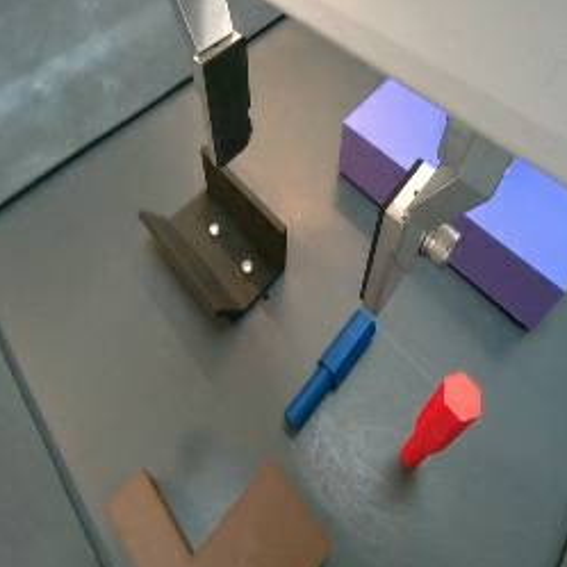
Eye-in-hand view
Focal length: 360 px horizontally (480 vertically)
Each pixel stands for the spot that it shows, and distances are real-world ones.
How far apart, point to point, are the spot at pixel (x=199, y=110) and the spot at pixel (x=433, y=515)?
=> Looks like 42.7 cm.
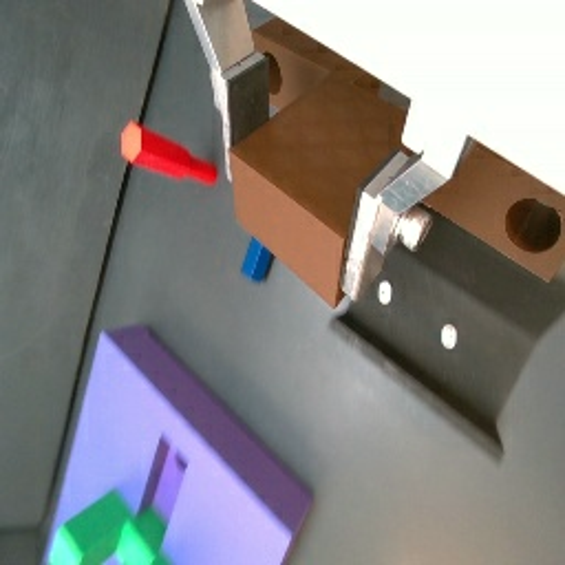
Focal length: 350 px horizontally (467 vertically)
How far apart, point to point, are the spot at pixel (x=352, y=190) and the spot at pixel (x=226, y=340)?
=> Looks like 22.6 cm.
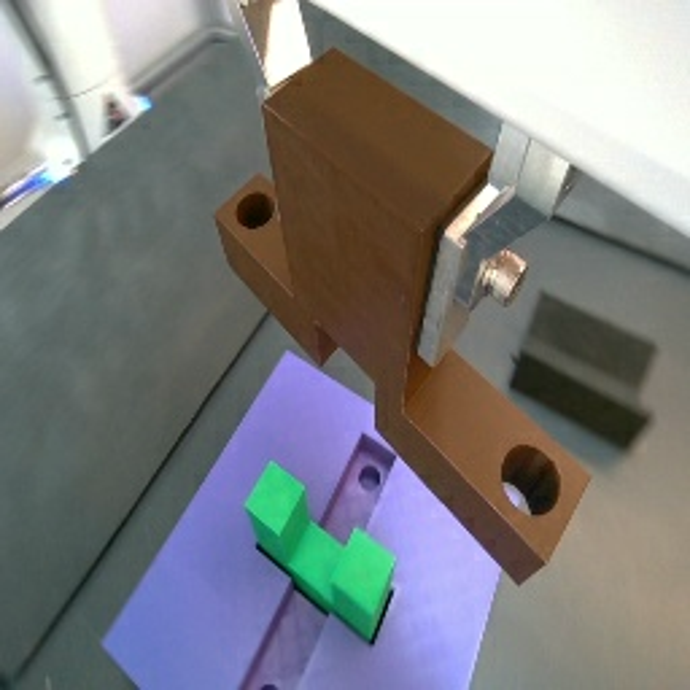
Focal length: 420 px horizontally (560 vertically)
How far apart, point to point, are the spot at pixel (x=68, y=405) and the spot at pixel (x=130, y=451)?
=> Looks like 6.2 cm.
